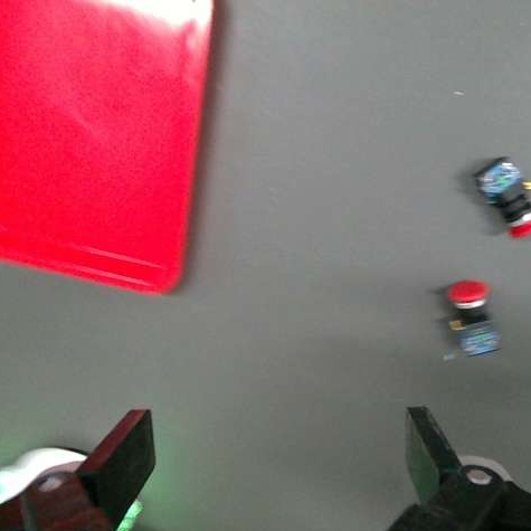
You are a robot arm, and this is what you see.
Question: To slide the red buttons at (470, 318) to the nearest side edge of the photo, which way should it move, right or left?
Answer: right

Question: To approach the red buttons at (470, 318) from its side facing toward the gripper, should you come in from the left or right, in the camera's view?
Answer: left

